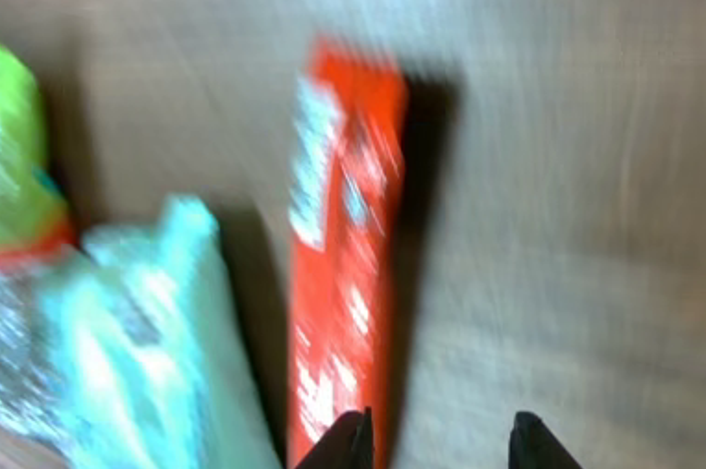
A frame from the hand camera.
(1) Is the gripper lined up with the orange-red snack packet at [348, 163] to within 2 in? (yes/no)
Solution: Yes
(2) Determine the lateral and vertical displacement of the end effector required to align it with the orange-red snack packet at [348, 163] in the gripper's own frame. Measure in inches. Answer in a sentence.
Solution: Move 0.7 in to the left and 1.2 in up.
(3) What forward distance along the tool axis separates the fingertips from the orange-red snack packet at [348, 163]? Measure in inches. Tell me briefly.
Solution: About 1.8 in along the axis.
